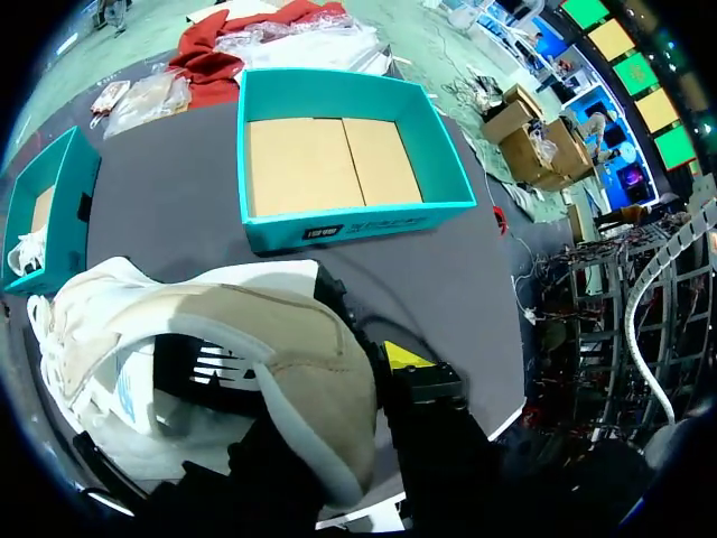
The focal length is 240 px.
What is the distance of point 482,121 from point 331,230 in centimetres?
274.5

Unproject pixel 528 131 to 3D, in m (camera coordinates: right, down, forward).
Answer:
(1.750, -1.347, 1.817)

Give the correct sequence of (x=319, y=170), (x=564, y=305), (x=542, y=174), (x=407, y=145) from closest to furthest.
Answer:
(x=319, y=170) → (x=407, y=145) → (x=564, y=305) → (x=542, y=174)

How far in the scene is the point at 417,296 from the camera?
457mm

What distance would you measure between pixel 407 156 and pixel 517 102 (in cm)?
212.2

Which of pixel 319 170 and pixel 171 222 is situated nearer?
pixel 171 222

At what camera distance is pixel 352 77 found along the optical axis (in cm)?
36.1

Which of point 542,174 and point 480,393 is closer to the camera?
point 480,393

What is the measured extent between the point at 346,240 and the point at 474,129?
237.1 centimetres

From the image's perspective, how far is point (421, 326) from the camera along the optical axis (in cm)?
44.7

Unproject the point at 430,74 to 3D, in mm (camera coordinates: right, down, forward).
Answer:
(764, -2103, 2046)

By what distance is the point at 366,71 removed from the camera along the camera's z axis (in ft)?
5.36

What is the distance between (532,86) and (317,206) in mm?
6765

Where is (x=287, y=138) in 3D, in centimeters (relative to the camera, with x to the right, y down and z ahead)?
(-15.5, -24.1, 41.9)

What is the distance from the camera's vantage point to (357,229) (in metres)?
0.37

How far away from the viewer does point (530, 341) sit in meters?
1.70

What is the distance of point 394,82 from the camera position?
391 mm

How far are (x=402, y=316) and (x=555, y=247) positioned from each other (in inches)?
114.27

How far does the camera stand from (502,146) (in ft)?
6.83

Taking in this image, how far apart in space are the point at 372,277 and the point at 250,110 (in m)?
0.41

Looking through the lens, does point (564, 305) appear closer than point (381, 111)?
No

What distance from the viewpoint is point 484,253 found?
0.56 m

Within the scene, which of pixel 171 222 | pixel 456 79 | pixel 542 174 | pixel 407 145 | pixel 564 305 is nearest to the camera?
pixel 171 222
